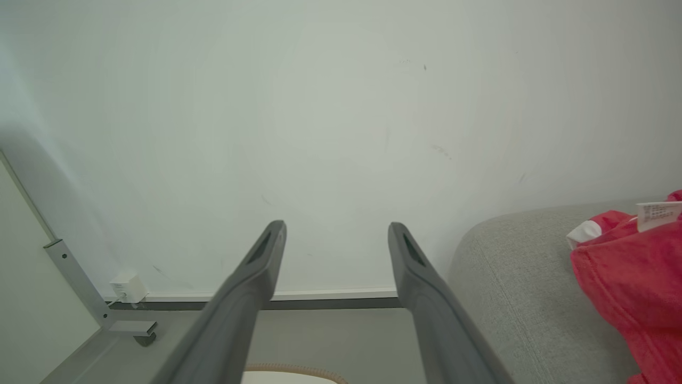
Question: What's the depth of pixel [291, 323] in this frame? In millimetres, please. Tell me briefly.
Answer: From the viewpoint of this photo, pixel [291, 323] is 772 mm away.

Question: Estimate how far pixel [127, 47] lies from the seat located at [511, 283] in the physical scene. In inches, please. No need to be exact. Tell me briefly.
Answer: The straight-line distance between the seat located at [511, 283] and pixel [127, 47] is 34 in.

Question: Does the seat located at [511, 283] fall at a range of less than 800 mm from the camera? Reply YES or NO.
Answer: YES

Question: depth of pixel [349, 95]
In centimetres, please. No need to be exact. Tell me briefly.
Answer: The distance from the camera to pixel [349, 95] is 52 cm.

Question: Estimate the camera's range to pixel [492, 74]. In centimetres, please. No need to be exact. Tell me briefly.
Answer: In camera coordinates, pixel [492, 74] has a depth of 46 cm.

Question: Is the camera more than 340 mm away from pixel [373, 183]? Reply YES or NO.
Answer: YES

